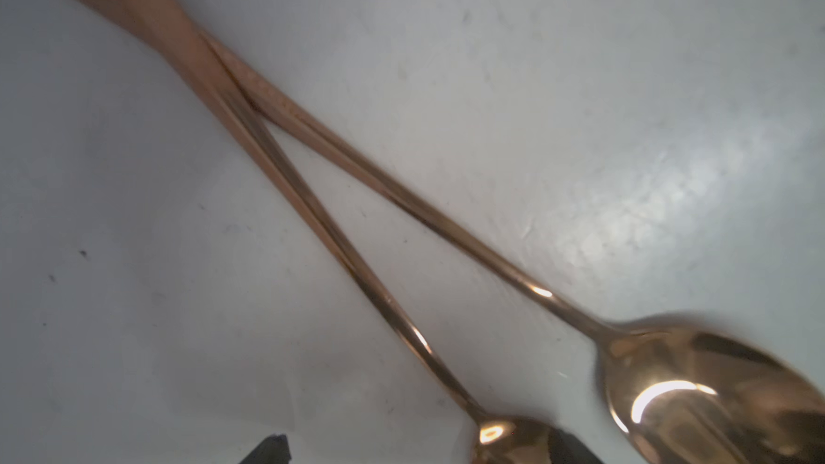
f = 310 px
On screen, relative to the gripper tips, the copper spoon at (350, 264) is higher.
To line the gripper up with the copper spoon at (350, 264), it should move 1.4 cm to the left and 5.0 cm up.
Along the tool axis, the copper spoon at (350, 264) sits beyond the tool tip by 1.2 cm.
